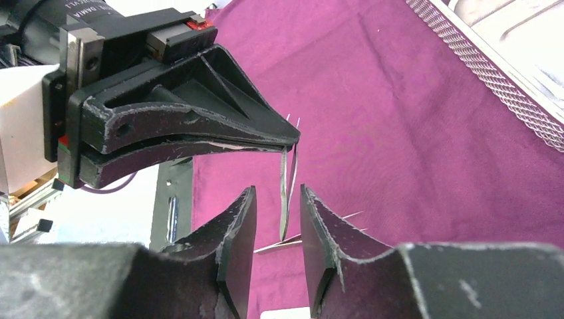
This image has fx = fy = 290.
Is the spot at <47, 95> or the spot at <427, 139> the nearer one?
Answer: the spot at <47, 95>
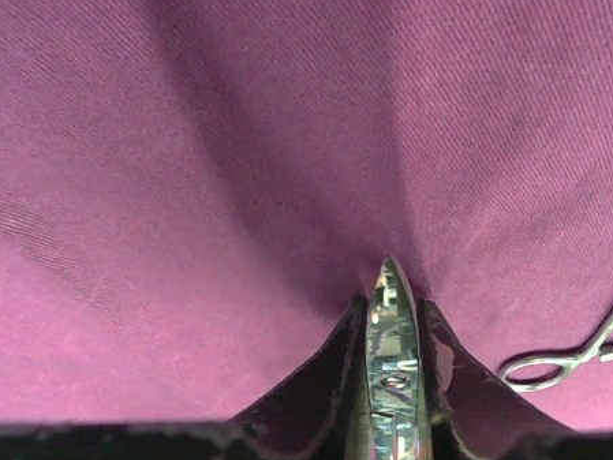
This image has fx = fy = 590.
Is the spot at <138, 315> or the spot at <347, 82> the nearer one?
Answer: the spot at <347, 82>
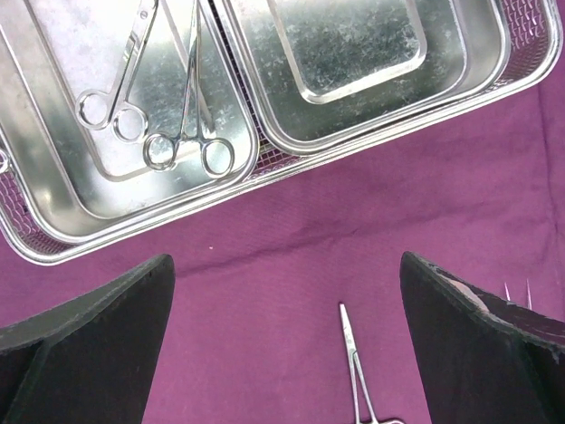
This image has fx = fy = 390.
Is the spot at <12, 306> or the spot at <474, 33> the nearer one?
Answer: the spot at <474, 33>
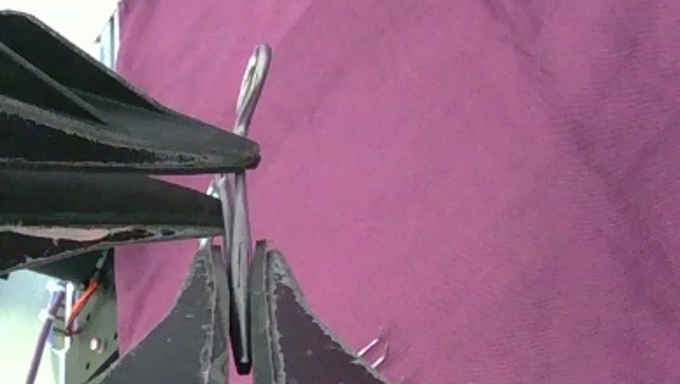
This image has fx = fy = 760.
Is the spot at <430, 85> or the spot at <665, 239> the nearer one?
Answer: the spot at <665, 239>
